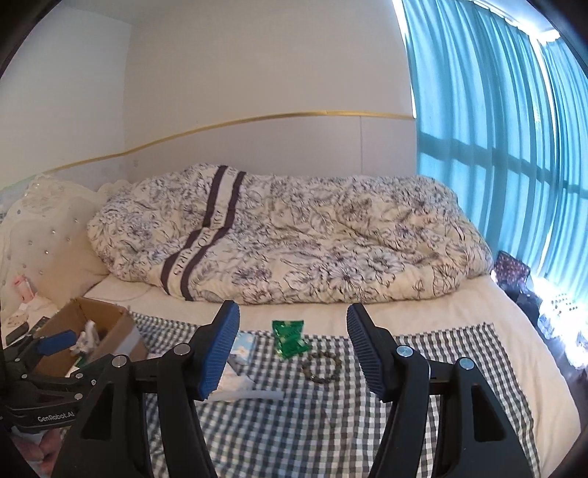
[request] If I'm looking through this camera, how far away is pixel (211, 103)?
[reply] 44.6 inches or so.
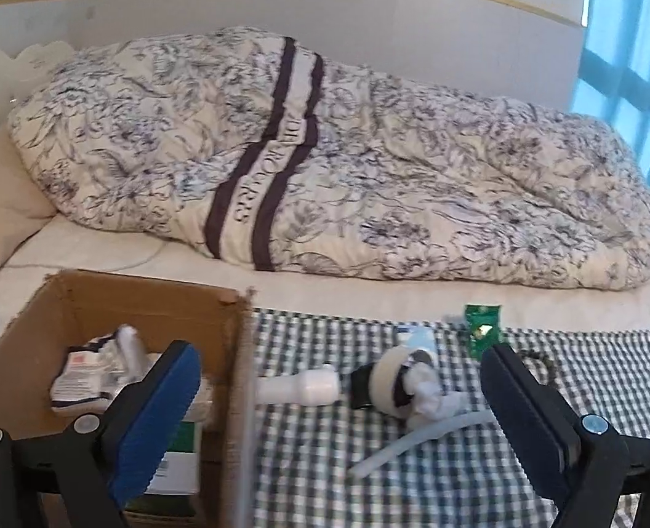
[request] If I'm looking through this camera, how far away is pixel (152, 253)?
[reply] 25.1 inches or so.
